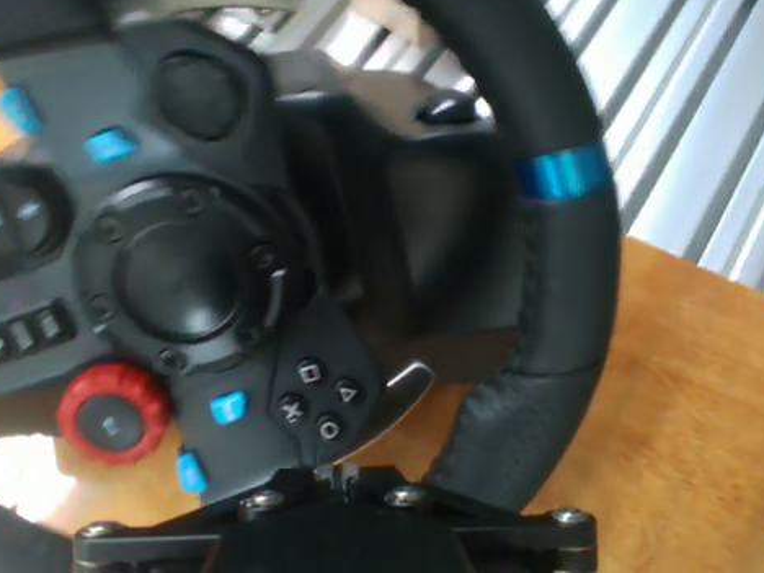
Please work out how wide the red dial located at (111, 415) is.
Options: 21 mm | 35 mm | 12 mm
35 mm
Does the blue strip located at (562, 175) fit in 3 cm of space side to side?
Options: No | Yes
Yes
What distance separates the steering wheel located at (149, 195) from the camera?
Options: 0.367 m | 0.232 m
0.232 m
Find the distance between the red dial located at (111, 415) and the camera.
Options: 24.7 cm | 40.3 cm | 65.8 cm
24.7 cm
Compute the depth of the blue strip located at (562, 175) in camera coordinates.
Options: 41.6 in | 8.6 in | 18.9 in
8.6 in
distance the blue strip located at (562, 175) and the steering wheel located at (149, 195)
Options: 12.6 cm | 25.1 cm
12.6 cm
